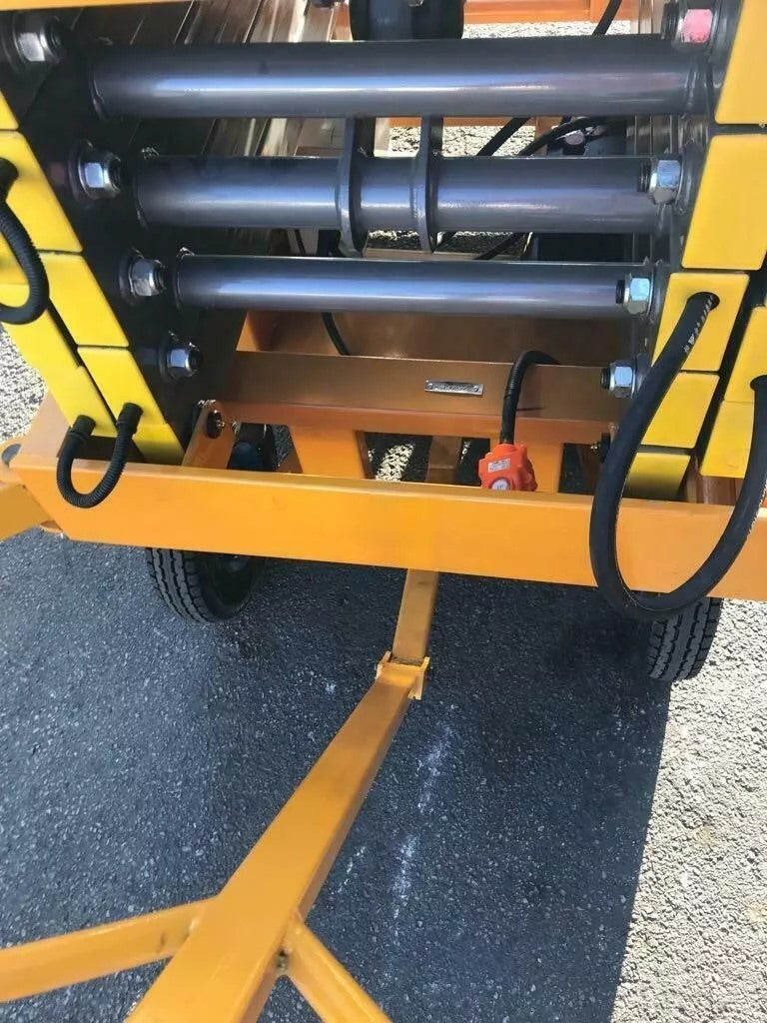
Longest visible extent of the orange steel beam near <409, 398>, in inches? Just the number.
21.8
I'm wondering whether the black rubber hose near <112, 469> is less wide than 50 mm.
Nope.
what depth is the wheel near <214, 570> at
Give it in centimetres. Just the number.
197.8
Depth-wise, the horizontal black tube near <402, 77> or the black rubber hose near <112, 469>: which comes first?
horizontal black tube
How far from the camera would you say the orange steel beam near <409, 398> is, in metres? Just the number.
1.679
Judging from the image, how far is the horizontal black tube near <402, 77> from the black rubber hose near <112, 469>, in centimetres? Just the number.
55.6
